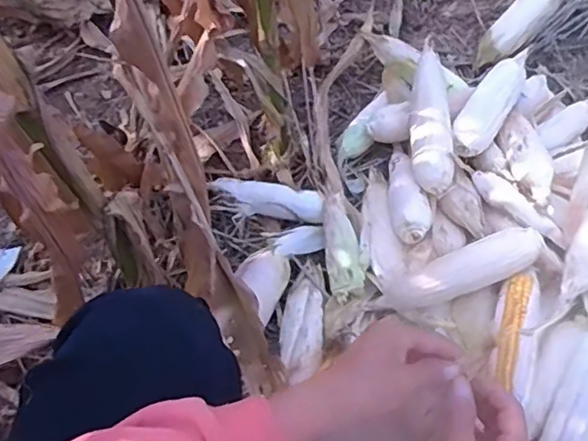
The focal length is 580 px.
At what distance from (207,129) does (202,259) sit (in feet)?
1.430

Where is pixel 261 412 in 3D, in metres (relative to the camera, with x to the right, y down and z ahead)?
(-0.023, 0.134, 0.409)

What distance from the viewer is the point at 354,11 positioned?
121.7 centimetres

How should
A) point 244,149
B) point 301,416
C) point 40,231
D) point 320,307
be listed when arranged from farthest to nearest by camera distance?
1. point 244,149
2. point 320,307
3. point 40,231
4. point 301,416

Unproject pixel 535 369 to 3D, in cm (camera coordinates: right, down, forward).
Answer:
(30.3, 18.7, 72.1)

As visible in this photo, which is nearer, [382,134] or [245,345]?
[245,345]

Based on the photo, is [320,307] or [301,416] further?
[320,307]

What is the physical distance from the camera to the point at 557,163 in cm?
87.4

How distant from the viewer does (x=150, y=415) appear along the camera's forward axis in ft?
1.331

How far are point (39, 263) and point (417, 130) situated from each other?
0.606m

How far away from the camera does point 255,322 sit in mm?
656

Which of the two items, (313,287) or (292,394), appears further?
(313,287)

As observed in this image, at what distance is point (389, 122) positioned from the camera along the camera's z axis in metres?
0.952

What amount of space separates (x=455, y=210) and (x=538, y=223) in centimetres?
11.9

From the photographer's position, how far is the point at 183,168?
0.585 metres

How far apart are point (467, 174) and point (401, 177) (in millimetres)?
99

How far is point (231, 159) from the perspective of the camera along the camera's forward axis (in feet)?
3.424

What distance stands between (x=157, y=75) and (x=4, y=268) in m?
0.524

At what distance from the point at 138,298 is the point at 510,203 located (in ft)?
1.951

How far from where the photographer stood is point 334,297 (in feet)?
2.798

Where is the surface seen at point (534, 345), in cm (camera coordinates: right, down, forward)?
(30.7, 16.0, 73.5)

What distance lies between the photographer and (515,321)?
0.748 meters

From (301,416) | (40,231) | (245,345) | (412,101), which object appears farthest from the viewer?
(412,101)
